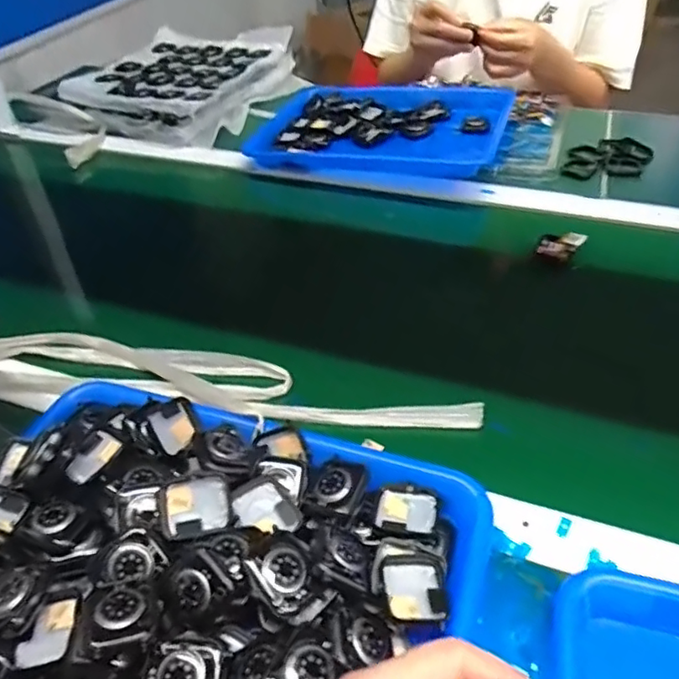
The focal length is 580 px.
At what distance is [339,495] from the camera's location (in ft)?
1.22

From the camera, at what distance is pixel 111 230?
1005 mm

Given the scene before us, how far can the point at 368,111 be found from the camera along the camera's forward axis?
32.03 inches

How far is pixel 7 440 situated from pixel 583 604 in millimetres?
382

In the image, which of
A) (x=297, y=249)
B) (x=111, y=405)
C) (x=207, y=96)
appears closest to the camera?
(x=111, y=405)

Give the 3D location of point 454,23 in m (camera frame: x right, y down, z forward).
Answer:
(0.160, -0.439, 0.810)

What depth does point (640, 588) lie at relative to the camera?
323 millimetres

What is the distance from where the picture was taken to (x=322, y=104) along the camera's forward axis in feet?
2.81

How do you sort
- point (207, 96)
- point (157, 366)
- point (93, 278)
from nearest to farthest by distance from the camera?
point (157, 366)
point (207, 96)
point (93, 278)

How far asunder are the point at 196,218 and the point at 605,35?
77.7 cm

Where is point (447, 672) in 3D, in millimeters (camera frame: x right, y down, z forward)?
(40, 125, 220)

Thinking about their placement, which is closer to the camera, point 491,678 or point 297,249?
point 491,678

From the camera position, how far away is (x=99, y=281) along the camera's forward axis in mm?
1052

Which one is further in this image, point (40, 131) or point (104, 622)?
point (40, 131)

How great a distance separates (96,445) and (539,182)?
587 millimetres

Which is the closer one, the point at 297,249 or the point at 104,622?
the point at 104,622

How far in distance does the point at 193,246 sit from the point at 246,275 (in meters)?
0.18

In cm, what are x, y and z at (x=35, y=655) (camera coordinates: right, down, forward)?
(-16.3, 16.9, 31.3)

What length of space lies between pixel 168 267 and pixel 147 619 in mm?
940

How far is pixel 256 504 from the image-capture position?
0.38 metres

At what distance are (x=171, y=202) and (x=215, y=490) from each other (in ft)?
2.66

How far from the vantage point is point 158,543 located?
352 millimetres

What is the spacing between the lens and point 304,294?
1.36 m
